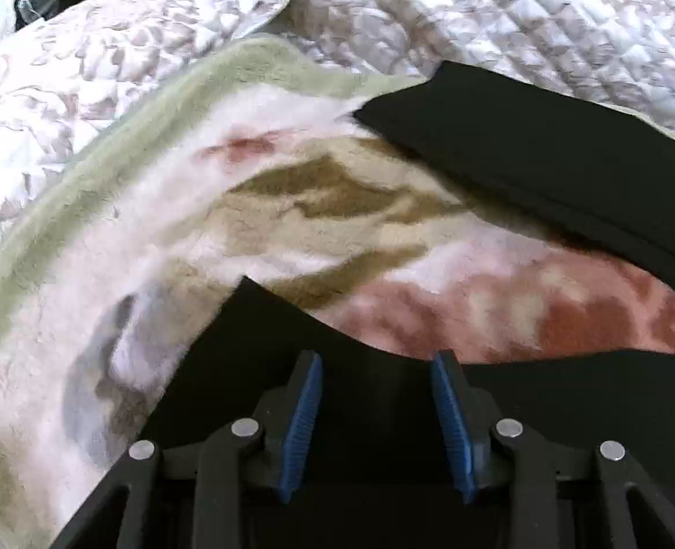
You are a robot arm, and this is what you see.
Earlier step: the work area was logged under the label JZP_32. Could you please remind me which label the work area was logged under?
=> It was JZP_32.
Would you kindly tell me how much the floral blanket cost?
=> I can't tell from the photo.
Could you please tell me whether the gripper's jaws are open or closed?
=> They are open.
For the spot at pixel (399, 393) and the blanket at (160, 228), which is farther from the camera?
=> The blanket at (160, 228).
I need the actual distance from the spot at pixel (515, 63) to the blanket at (160, 228), not the on-screen one.
=> About 33.7 centimetres.
farther from camera: the spot at pixel (515, 63) than the spot at pixel (572, 497)? Write 1 for yes and 0 for no.
=> 1
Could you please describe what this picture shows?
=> A gripper with blue-padded fingers is positioned over black, fabric-like pieces lying on a soft floral blanket with a green border, with a quilted patterned cover behind it.
